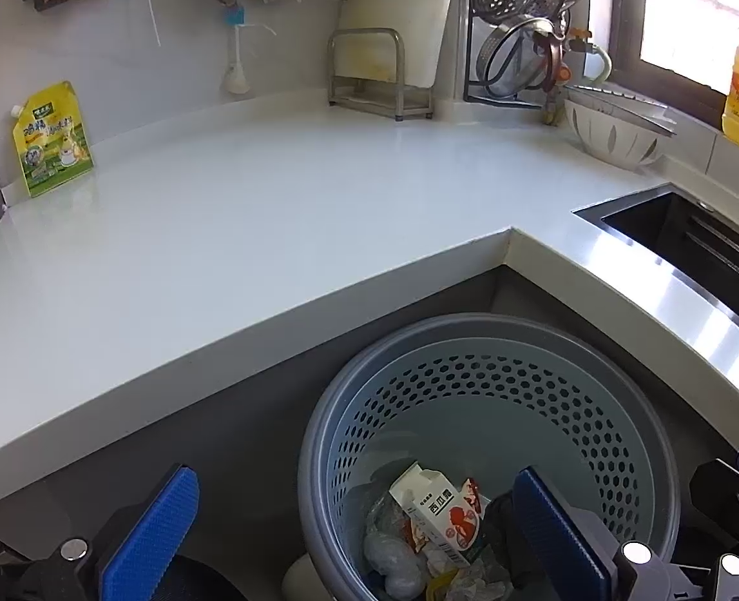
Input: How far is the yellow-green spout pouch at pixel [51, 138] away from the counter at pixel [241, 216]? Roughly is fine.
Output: about 481 mm
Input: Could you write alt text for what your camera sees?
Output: A white kitchen counter with a grey-blue bin of rubbish below it and a gripper's blue-padded fingers in the foreground.
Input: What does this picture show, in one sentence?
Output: It shows a corner kitchen counter beside a sink, with a perforated bin holding a carton and crumpled plastic in front of it.
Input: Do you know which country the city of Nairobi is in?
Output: Nairobi is in Kenya.
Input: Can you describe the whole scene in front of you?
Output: I'm looking at a kitchen corner with a white countertop, a sink on the right and a window above it. A yellow-green pouch stands against the wall on the left, and a cutting board, a rack and a bowl are towards the back. Below the counter is a grey-blue perforated bin with a carton and other rubbish in it, and my blue-padded gripper fingers show at the bottom.
